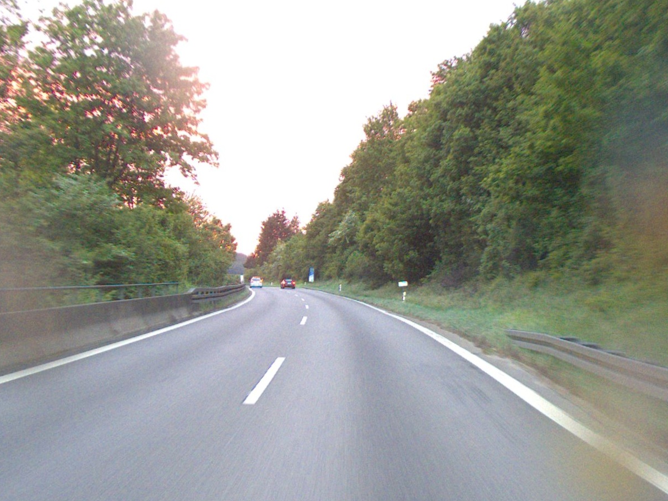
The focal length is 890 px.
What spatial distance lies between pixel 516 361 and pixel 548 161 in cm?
1850

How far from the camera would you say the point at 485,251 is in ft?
149

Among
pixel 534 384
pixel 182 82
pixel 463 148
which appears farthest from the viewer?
pixel 463 148

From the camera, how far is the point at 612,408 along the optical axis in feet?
32.7

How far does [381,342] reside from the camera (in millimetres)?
21771

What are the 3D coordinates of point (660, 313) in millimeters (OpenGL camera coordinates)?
(7203, -1320, -19248)

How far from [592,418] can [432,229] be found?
189 ft

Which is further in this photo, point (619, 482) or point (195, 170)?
point (195, 170)

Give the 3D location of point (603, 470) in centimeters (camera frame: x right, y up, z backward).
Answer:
(227, -176, -733)

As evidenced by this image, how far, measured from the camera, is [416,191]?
6750 cm

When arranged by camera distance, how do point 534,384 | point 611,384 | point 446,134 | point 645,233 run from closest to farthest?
1. point 611,384
2. point 534,384
3. point 645,233
4. point 446,134

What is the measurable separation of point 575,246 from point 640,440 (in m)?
24.1

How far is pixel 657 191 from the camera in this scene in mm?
27501

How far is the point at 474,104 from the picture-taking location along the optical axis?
53.8 meters

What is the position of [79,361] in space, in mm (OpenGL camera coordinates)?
(-4511, -1894, -16007)

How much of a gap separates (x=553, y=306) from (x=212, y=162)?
23258 millimetres

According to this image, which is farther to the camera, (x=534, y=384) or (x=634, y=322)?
(x=634, y=322)

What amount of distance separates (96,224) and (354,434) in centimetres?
3018

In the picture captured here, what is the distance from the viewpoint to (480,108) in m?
57.4

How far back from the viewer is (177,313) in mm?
29791

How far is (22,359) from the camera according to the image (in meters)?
14.7

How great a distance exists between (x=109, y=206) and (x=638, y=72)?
21.1 meters
